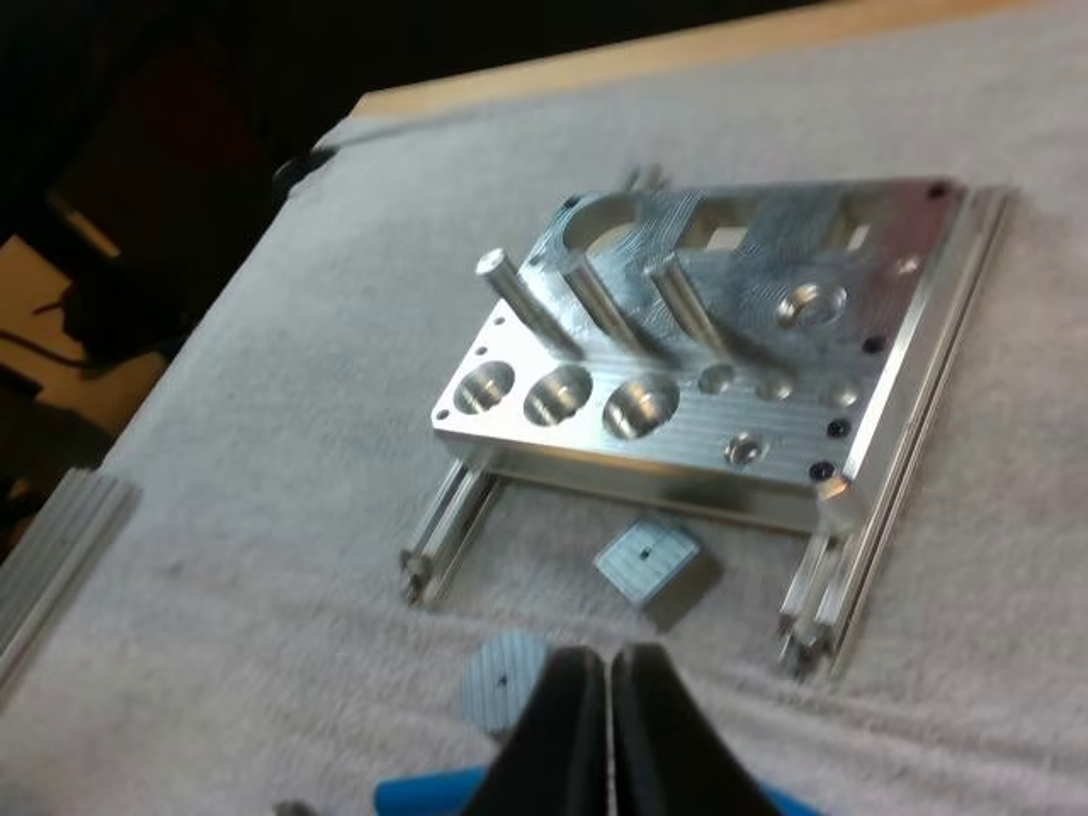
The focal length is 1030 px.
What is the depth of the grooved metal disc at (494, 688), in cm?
46.5
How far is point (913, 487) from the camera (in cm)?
47.1
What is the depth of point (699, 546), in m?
0.507
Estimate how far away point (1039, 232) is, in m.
0.527
